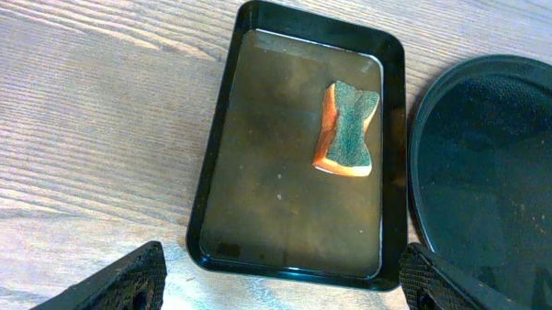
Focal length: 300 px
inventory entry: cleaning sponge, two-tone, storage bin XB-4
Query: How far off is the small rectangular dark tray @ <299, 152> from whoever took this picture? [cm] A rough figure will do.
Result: Roughly 31 cm.
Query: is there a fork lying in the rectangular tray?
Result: no, there's no fork
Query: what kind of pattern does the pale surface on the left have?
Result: wood grain lines
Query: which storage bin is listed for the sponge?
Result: the sponge is listed under storage bin XB-4.
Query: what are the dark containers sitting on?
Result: a light wood-look surface
